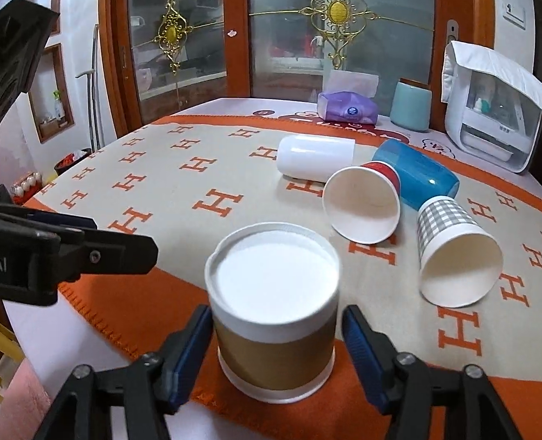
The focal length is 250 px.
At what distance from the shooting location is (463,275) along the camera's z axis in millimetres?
159

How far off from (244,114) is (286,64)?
0.307m

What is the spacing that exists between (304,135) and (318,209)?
9.9cm

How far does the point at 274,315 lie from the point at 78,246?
74 mm

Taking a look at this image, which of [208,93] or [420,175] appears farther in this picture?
[208,93]

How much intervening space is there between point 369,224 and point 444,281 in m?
0.086

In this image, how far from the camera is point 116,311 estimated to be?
16.5 cm

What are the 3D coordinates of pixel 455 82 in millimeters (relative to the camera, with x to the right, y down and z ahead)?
(469, -373, 444)

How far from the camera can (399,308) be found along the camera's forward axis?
0.165 m

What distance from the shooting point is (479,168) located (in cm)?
40.2

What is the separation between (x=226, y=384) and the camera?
12.6 cm

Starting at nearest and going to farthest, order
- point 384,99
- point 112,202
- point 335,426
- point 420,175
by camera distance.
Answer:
1. point 335,426
2. point 420,175
3. point 112,202
4. point 384,99

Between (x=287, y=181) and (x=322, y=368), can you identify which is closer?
(x=322, y=368)

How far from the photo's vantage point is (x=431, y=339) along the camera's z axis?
14.0 cm

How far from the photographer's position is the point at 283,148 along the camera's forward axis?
0.963ft

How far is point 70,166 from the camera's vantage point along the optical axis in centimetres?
100.5

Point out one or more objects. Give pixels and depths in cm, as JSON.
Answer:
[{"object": "brown-sleeved paper cup", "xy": [274, 330], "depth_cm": 7.7}]

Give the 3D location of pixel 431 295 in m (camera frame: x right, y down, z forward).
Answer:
(0.128, 0.057, 0.163)
